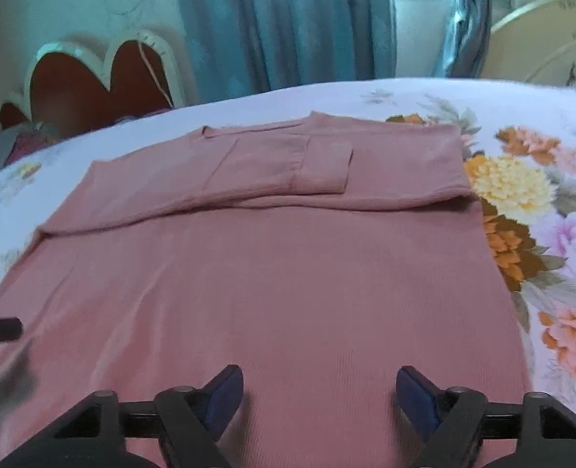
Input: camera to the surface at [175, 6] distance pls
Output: It's roughly 133.2 cm from the lens.
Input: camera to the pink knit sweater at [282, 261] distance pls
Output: It's roughly 26.9 cm from the lens.
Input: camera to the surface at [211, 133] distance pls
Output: It's roughly 53.1 cm from the lens.
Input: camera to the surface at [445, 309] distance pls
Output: It's roughly 20.7 cm from the lens.
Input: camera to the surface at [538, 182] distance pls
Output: It's roughly 31.3 cm from the lens.
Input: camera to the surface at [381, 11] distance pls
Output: It's roughly 111.5 cm from the lens.
